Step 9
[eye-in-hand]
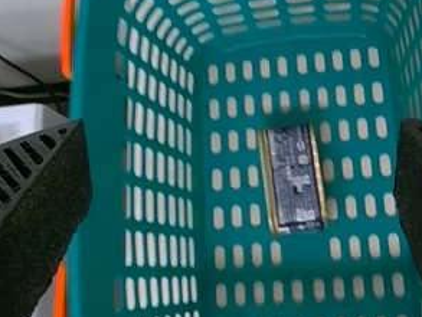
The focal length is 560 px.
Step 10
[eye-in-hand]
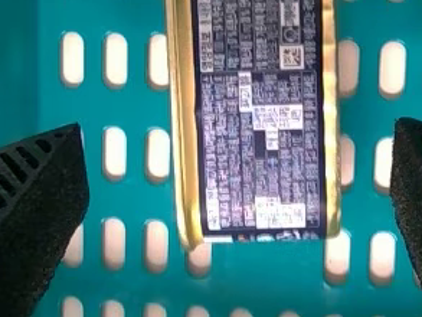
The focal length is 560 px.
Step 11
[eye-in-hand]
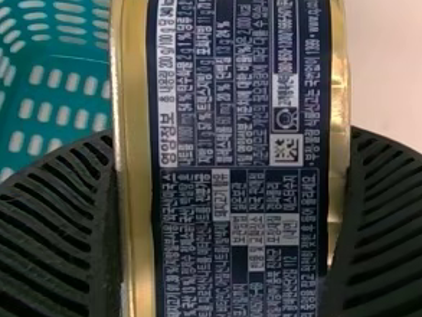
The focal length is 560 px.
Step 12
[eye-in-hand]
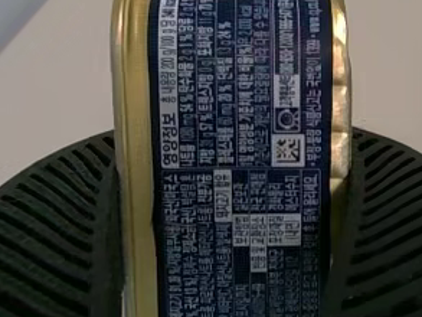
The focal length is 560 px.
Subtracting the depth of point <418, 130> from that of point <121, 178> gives -19.6 centimetres.
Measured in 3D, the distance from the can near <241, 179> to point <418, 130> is 22.9 centimetres.
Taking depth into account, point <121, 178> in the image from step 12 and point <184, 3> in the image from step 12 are 3.7 centimetres apart.
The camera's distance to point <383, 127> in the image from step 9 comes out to 52.8 centimetres.
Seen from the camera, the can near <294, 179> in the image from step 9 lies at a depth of 48.7 centimetres.
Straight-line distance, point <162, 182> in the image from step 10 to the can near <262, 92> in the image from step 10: 7.9 centimetres.
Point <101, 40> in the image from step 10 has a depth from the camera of 22.8 centimetres.
